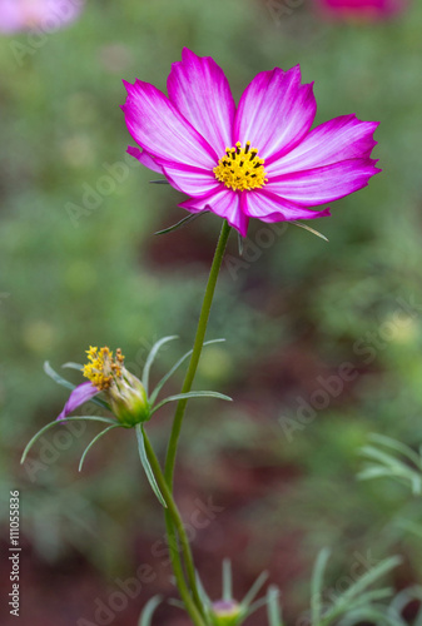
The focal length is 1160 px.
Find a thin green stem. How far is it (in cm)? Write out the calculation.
Pixel: (184, 405)
Edges: (195, 604), (226, 224)
Size in pixels = sqrt((226 - 195)^2 + (604 - 224)^2) = 381 px
True size: about 10.2 cm
Depth = focal length * true size / size in pixels = 1160 * 10.2 / 381 = 31.1 cm
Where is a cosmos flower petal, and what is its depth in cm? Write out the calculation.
Pixel: (324, 182)
Edges: (266, 189), (380, 170)
Size in pixels = sqrt((380 - 266)^2 + (189 - 170)^2) = 116 px
True size: about 3.1 cm
Depth = focal length * true size / size in pixels = 1160 * 3.1 / 116 = 31.0 cm
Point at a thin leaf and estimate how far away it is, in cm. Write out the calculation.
Pixel: (63, 422)
Edges: (24, 450), (114, 420)
Size in pixels = sqrt((114 - 24)^2 + (450 - 420)^2) = 95 px
True size: about 2.4 cm
Depth = focal length * true size / size in pixels = 1160 * 2.4 / 95 = 29.3 cm
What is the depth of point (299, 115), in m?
0.316
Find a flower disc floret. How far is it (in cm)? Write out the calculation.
Pixel: (241, 168)
Edges: (219, 160), (267, 179)
Size in pixels = sqrt((267 - 219)^2 + (179 - 160)^2) = 52 px
True size: about 1.4 cm
Depth = focal length * true size / size in pixels = 1160 * 1.4 / 52 = 31.2 cm
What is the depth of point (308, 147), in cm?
31.6
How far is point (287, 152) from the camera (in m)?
0.320
